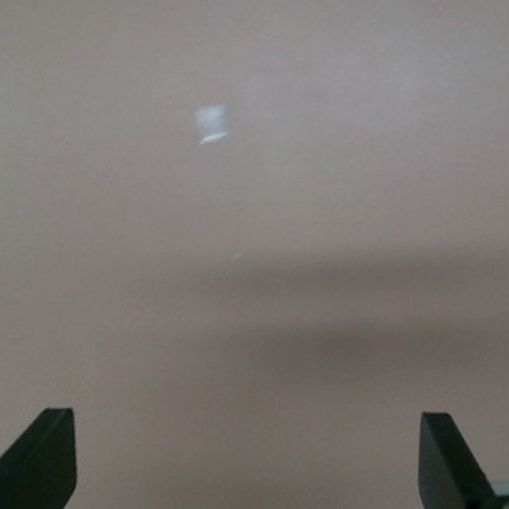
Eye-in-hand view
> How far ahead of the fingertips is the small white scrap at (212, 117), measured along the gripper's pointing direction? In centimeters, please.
Around 38.3 centimeters forward.
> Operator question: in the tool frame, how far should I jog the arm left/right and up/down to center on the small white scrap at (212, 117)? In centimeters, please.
Go 5.8 centimeters left and 10.8 centimeters up.
